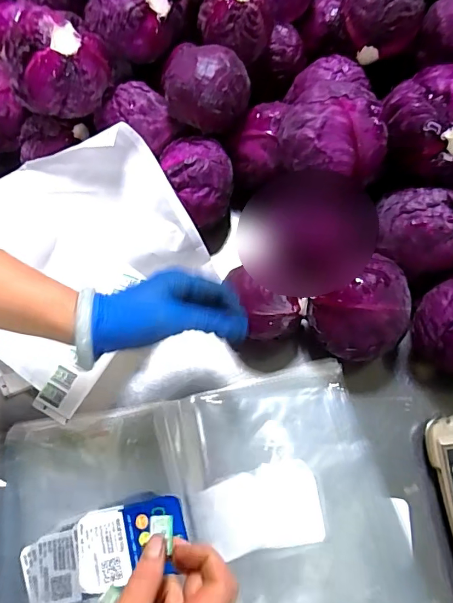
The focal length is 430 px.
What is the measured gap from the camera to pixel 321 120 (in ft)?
1.342

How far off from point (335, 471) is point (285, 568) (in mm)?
101

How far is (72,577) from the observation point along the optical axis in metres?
0.421

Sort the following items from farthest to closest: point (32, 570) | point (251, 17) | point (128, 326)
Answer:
point (251, 17) → point (32, 570) → point (128, 326)

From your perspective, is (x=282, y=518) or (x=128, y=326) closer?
(x=128, y=326)

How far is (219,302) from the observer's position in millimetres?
367

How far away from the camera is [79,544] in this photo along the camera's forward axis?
42.9 centimetres

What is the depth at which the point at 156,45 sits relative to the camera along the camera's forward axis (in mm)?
541

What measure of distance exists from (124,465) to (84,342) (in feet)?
0.583

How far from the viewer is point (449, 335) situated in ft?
1.435

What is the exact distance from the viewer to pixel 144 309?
34.8 centimetres

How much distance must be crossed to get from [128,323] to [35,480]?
0.230m

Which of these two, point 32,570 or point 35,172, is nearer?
point 32,570

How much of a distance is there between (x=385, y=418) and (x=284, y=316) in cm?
16.4

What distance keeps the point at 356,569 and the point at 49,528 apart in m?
0.298

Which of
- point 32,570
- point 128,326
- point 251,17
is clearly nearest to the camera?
point 128,326

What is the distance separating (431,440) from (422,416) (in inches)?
1.52

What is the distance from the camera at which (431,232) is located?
1.450 feet

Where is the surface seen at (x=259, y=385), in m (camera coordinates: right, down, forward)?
(0.036, 0.091, 0.483)

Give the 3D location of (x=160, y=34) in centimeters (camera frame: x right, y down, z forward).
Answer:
(-8.4, -33.9, 53.0)

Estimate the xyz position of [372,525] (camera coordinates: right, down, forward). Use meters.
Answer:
(0.143, 0.219, 0.444)

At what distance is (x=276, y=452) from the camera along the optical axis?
0.458m

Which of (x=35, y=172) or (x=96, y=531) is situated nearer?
(x=96, y=531)
